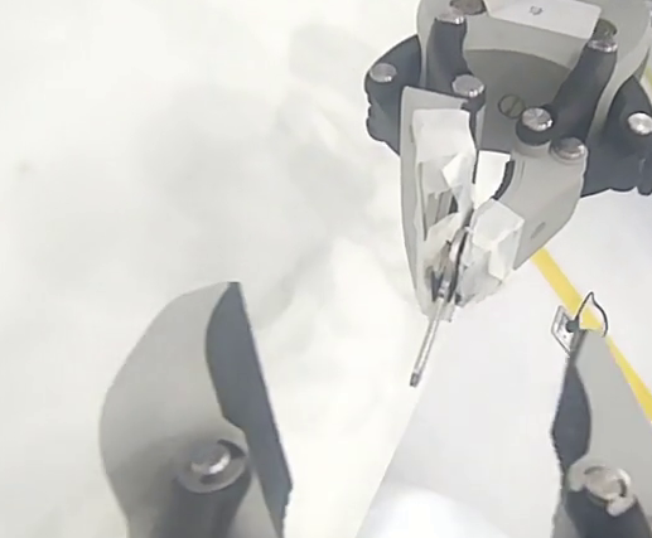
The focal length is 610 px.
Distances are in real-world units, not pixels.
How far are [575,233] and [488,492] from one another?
1079 millimetres

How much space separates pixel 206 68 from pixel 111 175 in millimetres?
95

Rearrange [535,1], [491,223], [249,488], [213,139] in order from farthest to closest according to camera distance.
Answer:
[213,139] → [535,1] → [491,223] → [249,488]

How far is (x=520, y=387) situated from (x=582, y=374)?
5.081ft

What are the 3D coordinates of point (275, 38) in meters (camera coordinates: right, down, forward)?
(-0.030, -0.142, 0.400)

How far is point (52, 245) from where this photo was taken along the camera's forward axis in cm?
26.7

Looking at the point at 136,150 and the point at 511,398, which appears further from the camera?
the point at 511,398

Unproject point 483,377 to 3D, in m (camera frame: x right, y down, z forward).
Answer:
(0.397, 0.272, 1.480)

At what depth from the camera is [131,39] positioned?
330mm

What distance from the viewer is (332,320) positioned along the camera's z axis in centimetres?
35.1

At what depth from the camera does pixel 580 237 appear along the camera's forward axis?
2.048 metres

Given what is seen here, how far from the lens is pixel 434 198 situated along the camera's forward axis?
0.470 feet

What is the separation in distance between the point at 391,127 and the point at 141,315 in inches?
5.84

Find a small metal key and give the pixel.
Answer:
(423, 358)

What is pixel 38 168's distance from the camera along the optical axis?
0.276m

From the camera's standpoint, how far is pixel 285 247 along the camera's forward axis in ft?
1.137

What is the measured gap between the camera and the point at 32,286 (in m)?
0.256

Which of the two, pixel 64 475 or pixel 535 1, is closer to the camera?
pixel 535 1
